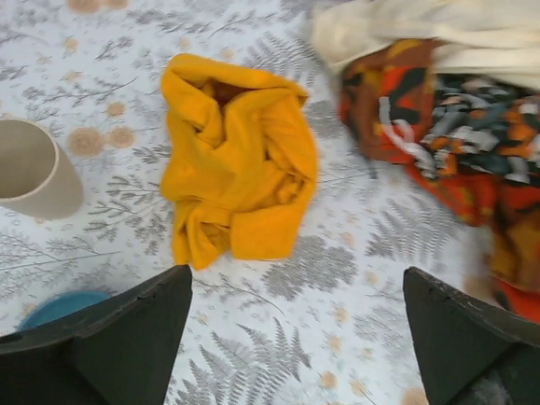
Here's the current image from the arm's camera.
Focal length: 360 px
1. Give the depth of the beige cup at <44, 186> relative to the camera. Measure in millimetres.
306 mm
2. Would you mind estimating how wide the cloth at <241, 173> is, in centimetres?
16.8 cm
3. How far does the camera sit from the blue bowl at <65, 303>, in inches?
14.0 in
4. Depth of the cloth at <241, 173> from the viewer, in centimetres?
35.1 cm
